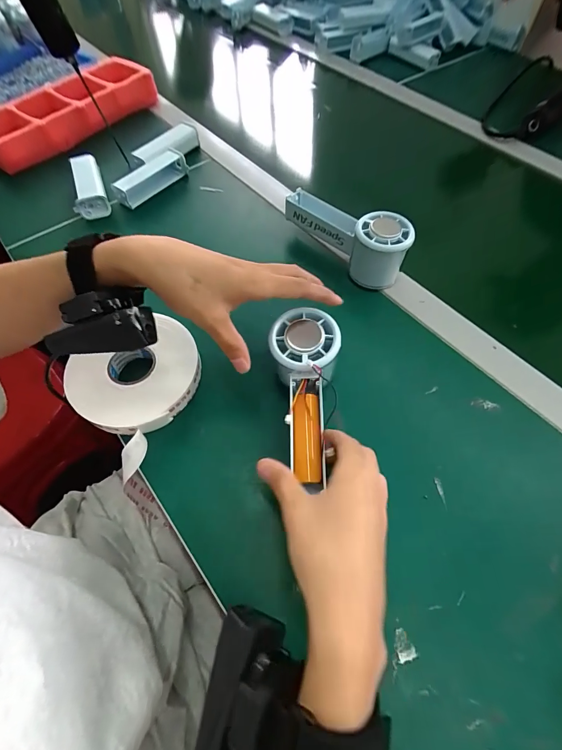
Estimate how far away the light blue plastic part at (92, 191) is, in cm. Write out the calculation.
Edge pixels: (79, 155), (96, 220)
Actual size ~ 8.8 cm
Size in the image = sqrt((96 - 79)**2 + (220 - 155)**2) = 67 px
Focal length ~ 360 px
Distance = focal length * actual size / size in the image = 360 * 8.8 / 67 = 47.3 cm
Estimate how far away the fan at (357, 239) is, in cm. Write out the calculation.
Edge pixels: (284, 212), (412, 245)
Actual size ~ 14.7 cm
Size in the image = sqrt((412 - 284)**2 + (245 - 212)**2) = 132 px
Distance = focal length * actual size / size in the image = 360 * 14.7 / 132 = 40.1 cm
